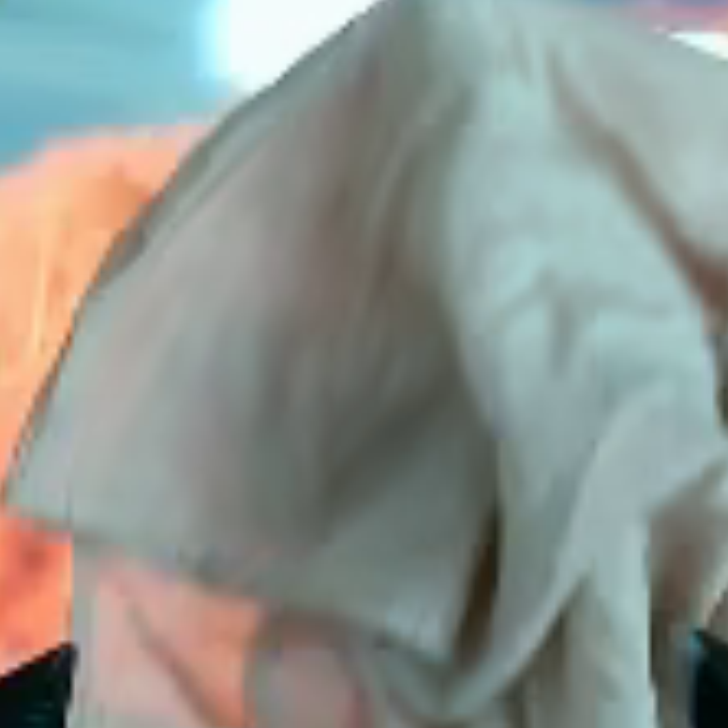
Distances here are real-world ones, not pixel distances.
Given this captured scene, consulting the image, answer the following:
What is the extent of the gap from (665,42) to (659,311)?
0.086 metres

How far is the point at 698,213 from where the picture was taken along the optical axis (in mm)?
461

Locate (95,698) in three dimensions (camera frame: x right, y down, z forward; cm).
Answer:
(-6.9, 8.6, 40.0)

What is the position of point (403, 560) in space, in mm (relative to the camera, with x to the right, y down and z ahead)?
(10, 50, 397)

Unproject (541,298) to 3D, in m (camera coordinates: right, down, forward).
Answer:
(0.045, -0.016, 0.401)

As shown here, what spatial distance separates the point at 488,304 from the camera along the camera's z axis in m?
0.394

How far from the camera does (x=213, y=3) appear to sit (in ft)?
1.403

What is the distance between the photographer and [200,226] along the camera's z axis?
415 millimetres

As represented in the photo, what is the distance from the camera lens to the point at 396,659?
40.4cm

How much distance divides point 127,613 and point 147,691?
0.021 metres

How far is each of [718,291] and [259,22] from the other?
15.3cm

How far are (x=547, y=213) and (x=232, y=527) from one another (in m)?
0.116

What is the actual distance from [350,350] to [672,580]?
104 mm

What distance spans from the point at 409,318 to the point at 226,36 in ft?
0.308

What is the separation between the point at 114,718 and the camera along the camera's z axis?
402 millimetres

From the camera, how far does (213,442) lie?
411 mm

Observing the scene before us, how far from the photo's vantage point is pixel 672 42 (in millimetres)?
459

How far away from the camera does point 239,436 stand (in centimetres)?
41.2
